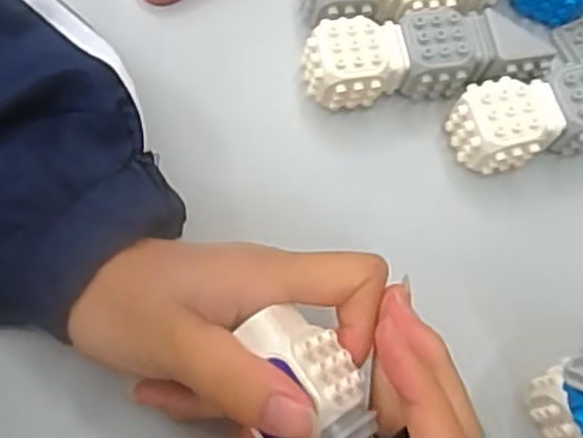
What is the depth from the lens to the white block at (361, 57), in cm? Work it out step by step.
Opposite edges: (300, 64), (409, 64)
Real span parallel to the image plane: about 5.0 cm
Span in pixels = 409 - 300 = 109 px
Focal length: about 780 px
Distance from the camera = focal length * real span / span in pixels = 780 * 5.0 / 109 = 35.8 cm
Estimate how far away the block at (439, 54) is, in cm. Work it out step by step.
Opposite edges: (441, 8), (440, 100)
Real span parallel to the image plane: about 4.3 cm
Span in pixels = sqrt((441 - 440)^2 + (100 - 8)^2) = 92 px
Distance from the camera = focal length * real span / span in pixels = 780 * 4.3 / 92 = 36.5 cm
